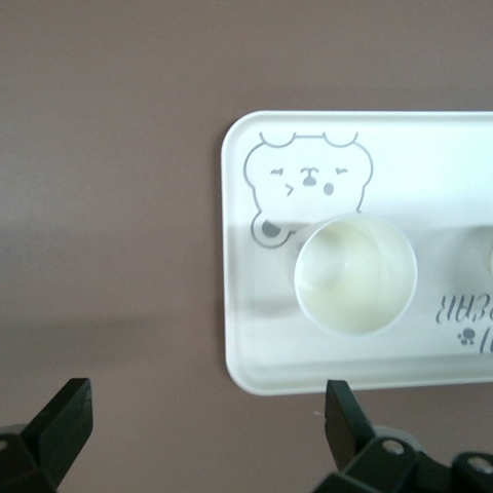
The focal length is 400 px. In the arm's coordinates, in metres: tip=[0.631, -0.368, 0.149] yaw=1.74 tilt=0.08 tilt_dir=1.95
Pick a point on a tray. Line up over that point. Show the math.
Tray: pixel (457, 179)
Going straight down, the gripper lands at: (205, 315)
Gap right in the image ≈ 0.207 m
Gap up in the image ≈ 0.107 m
Image right, in the arm's axes = (cos(yaw), sin(yaw)) = (cos(1.74), sin(1.74)) = (-0.168, 0.986)
Image up, in the arm's axes = (-sin(yaw), cos(yaw)) = (-0.986, -0.168)
Move = gap right × image right + gap up × image up = 0.207 × (-0.168, 0.986) + 0.107 × (-0.986, -0.168) = (-0.140, 0.186) m
New position = tip + move = (0.631, -0.368) + (-0.140, 0.186) = (0.491, -0.182) m
Distance to move = √((-0.140)² + 0.186²) = 0.233 m
Lined up already (within 0.02 m)? 0.233 ≥ 0.02, so no
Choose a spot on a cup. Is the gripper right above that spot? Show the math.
Cup: pixel (356, 264)
Going straight down, the gripper lands at: (205, 315)
Gap right in the image ≈ 0.123 m
Gap up in the image ≈ 0.039 m
Image right, in the arm's axes = (cos(yaw), sin(yaw)) = (cos(1.74), sin(1.74)) = (-0.168, 0.986)
Image up, in the arm's axes = (-sin(yaw), cos(yaw)) = (-0.986, -0.168)
Move = gap right × image right + gap up × image up = 0.123 × (-0.168, 0.986) + 0.039 × (-0.986, -0.168) = (-0.059, 0.115) m
New position = tip + move = (0.631, -0.368) + (-0.059, 0.115) = (0.572, -0.253) m
Distance to move = √((-0.059)² + 0.115²) = 0.129 m
Lined up (within 0.02 m)? 0.129 ≥ 0.02, so no
